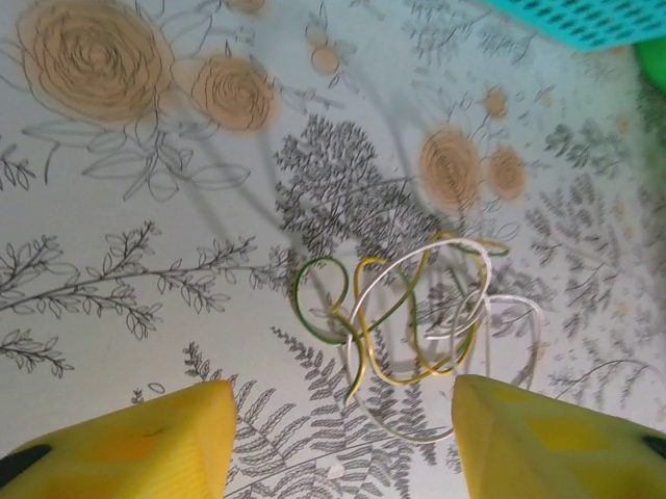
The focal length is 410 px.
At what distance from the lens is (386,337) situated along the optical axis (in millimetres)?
168

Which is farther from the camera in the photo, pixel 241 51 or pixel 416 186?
pixel 416 186

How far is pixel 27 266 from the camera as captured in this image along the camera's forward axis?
0.356 ft

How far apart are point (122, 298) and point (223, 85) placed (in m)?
0.078

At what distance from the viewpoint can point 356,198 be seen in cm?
16.5

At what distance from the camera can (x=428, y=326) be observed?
180mm

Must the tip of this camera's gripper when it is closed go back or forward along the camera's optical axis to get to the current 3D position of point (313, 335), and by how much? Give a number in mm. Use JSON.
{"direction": "forward", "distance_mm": 57}

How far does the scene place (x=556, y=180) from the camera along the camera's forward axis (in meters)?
0.239

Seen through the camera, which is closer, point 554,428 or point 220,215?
point 554,428

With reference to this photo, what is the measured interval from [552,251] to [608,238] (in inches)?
2.60

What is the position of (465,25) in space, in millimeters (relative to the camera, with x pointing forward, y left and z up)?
(207, -66, 116)

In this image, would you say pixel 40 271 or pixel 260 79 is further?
pixel 260 79

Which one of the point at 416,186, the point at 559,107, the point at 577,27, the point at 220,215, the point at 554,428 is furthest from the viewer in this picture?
the point at 559,107

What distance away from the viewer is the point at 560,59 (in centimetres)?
25.0

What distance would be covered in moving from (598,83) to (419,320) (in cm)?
22.4

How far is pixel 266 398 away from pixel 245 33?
13.0 cm

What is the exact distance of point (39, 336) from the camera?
0.357 feet

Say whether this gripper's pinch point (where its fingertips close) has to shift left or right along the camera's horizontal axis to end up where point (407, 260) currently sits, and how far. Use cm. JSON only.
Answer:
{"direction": "right", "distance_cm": 2.9}

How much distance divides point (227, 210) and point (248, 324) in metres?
0.040

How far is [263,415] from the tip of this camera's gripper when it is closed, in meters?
0.057

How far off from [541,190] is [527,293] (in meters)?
0.061

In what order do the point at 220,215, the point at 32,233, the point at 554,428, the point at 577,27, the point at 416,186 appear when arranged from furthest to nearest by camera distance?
the point at 577,27 > the point at 416,186 > the point at 220,215 > the point at 32,233 > the point at 554,428

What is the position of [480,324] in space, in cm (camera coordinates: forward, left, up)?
(19.7, -7.0, -3.6)

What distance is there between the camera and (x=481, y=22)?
21.3 centimetres

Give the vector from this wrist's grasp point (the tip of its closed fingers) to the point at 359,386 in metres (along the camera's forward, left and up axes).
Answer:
(0.066, -0.007, -0.019)

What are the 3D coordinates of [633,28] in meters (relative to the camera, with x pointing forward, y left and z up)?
(0.216, -0.159, 0.119)

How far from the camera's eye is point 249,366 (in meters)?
0.138
